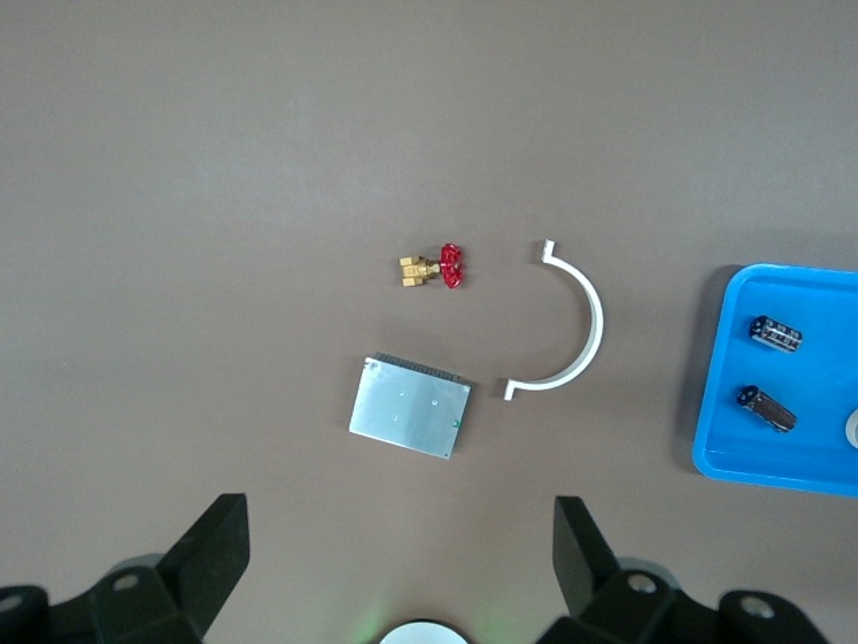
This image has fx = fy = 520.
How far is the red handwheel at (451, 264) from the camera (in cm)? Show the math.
Physical size ≈ 5.0 cm
Edges: (451, 243), (451, 287)
Apparent size = 287 - 243 = 44 px
Distance from the camera = focal length · physical size / apparent size = 520 · 5.0 / 44 = 59.1 cm
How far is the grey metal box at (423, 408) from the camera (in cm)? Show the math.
Physical size ≈ 13.0 cm
Edges: (358, 390), (461, 419)
Apparent size = √((461 - 358)² + (419 - 390)²) = 107 px
Distance from the camera = focal length · physical size / apparent size = 520 · 13.0 / 107 = 63.2 cm
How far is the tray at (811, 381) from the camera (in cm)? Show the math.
Physical size ≈ 26.2 cm
Edges: (773, 485), (798, 266)
Apparent size = √((798 - 773)² + (485 - 266)²) = 220 px
Distance from the camera = focal length · physical size / apparent size = 520 · 26.2 / 220 = 61.9 cm
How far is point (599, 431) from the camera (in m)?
0.66
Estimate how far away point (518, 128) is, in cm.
60.0
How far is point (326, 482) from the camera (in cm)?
69.7
